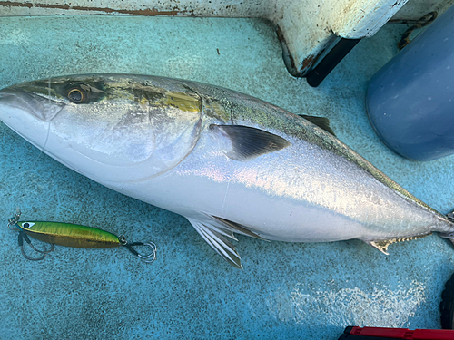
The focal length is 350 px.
Q1. Tell me whether the green and gold lure at (72, 238) is closer to the camera than the spot at pixel (331, 281).
(A) No
(B) Yes
A1. (B)

Q2. Which one is less deep in the scene, the spot at pixel (142, 228) or the spot at pixel (150, 106)?
(A) the spot at pixel (142, 228)
(B) the spot at pixel (150, 106)
A2. (B)

Q3. How far does the spot at pixel (121, 203) lie from the point of view of this shot?
(A) 23.0 centimeters
(B) 11.3 centimeters
(C) 47.1 centimeters
A3. (C)

